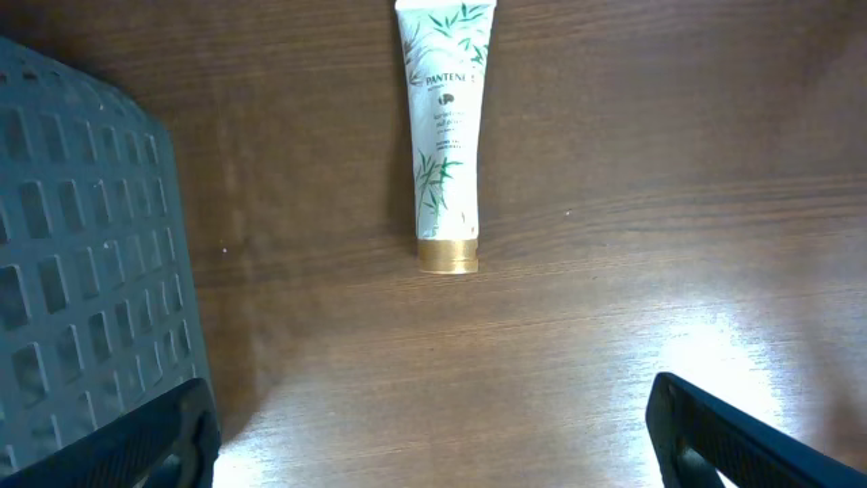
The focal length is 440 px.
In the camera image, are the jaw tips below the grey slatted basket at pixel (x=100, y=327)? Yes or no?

Yes.

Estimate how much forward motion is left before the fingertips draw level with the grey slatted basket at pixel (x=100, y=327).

About 12.7 cm, forward only.

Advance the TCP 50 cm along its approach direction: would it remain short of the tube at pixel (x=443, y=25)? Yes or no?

no

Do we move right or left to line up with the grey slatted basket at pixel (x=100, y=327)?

Pretty sure it's left.

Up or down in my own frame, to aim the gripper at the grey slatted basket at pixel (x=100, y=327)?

It's down.

